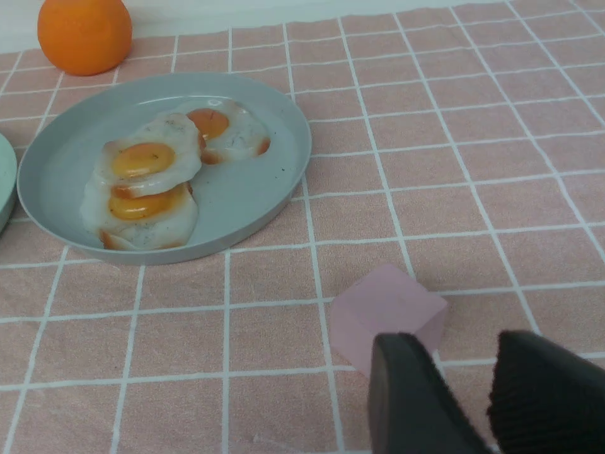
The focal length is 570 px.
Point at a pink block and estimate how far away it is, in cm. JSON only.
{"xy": [385, 309], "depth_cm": 23.4}
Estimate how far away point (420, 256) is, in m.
0.302
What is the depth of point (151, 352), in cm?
27.7
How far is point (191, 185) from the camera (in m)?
0.359
